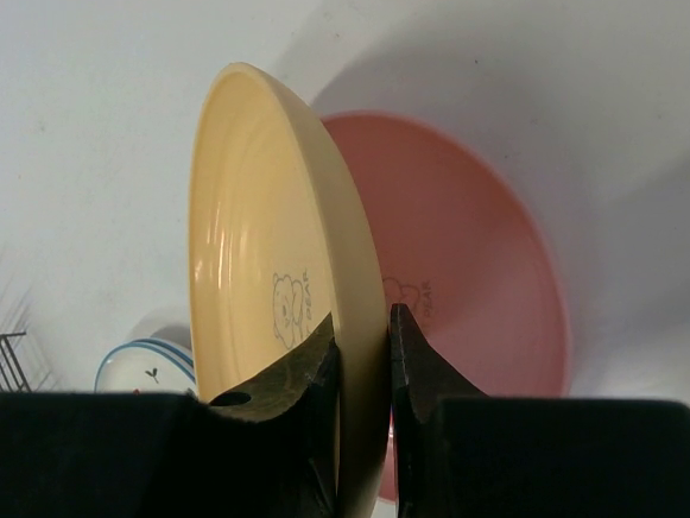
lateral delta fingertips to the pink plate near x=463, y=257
4.0 centimetres right
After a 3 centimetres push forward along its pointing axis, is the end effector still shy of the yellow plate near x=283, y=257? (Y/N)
Y
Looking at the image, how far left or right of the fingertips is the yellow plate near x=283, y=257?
4.2 centimetres left
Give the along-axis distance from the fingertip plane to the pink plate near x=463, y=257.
6.0 centimetres
